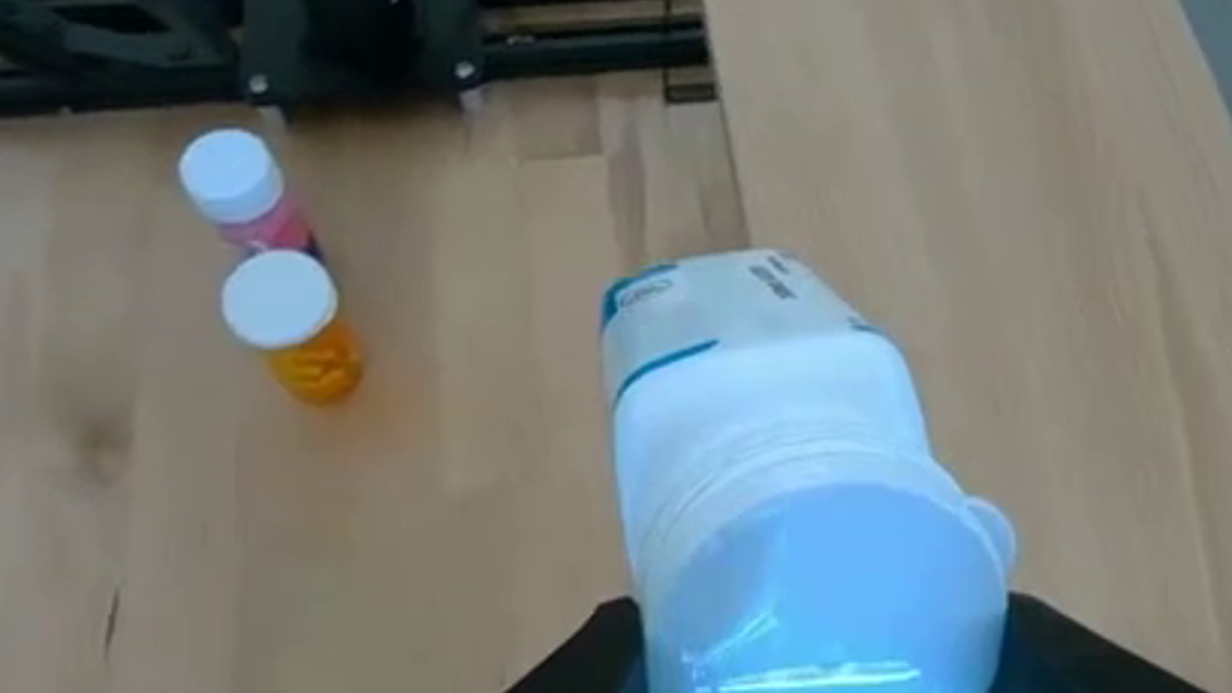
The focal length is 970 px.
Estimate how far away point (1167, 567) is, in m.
0.291
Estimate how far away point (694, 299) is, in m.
0.135
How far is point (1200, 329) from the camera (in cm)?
32.8
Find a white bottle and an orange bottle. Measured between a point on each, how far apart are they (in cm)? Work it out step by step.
White bottle: pixel (820, 561), depth ≈ 8.9 cm
Orange bottle: pixel (278, 290), depth ≈ 41.1 cm
Difference in the image plane ≈ 21.9 cm
Depth difference = 41.1 − 8.9 = 32.2 cm
Total distance = √(difference in the image plane² + depth difference²) = √(21.9² + 32.2²) = 38.9 cm
